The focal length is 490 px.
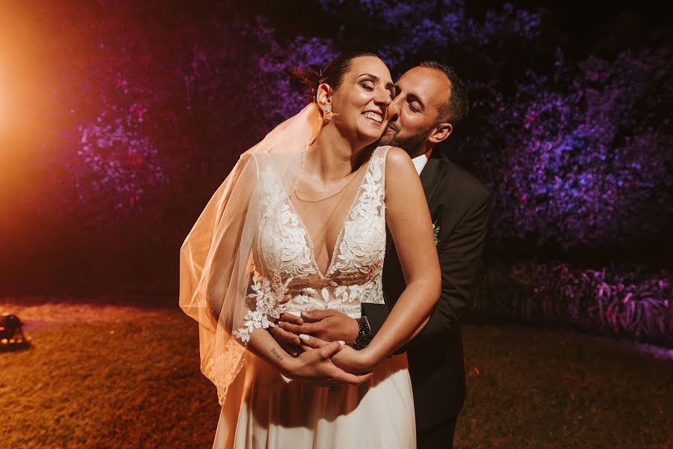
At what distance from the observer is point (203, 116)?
339 inches

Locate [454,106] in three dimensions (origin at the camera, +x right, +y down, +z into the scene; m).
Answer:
(0.69, -0.69, 2.85)

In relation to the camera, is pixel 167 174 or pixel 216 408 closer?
pixel 216 408

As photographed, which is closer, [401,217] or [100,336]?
[401,217]

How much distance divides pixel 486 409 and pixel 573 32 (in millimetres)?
7671

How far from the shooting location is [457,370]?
250 centimetres

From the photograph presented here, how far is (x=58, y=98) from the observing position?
8477 millimetres

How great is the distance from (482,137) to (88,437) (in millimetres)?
7266

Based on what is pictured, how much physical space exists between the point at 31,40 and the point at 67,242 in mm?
4425

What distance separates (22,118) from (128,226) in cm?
280

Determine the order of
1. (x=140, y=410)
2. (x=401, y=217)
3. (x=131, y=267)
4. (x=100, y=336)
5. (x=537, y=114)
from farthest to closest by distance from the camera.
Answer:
(x=131, y=267), (x=537, y=114), (x=100, y=336), (x=140, y=410), (x=401, y=217)

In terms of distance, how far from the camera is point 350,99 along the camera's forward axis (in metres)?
1.94

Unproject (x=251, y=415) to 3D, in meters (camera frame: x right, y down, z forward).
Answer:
(-0.35, 0.78, 1.99)

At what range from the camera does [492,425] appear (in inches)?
183

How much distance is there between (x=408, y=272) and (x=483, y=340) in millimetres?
5642

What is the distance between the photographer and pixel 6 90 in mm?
8406

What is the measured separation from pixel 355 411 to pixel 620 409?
436 cm

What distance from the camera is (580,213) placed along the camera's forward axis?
821 cm

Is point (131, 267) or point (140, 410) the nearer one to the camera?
point (140, 410)

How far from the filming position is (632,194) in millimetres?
7871

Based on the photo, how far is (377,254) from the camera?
6.29 ft

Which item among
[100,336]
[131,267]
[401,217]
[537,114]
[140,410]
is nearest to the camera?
[401,217]

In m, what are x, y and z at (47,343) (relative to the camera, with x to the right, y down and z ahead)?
(-3.73, 1.53, 6.28)
